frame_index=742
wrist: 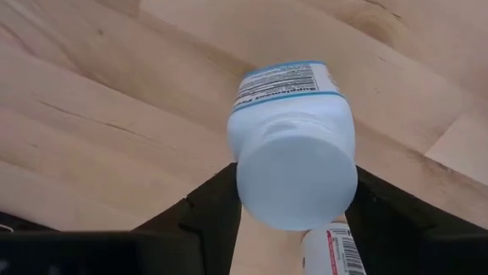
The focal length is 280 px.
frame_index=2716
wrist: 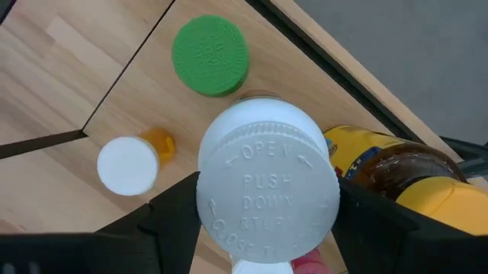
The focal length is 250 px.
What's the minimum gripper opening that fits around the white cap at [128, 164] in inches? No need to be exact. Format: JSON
{"value_in": 2}
